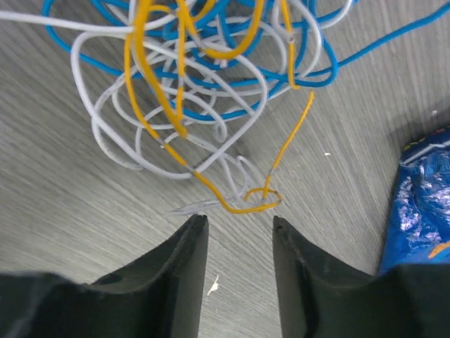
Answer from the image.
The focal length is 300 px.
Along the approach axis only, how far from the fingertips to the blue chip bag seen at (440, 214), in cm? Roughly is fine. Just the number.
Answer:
3
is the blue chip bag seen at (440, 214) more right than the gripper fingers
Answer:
Yes
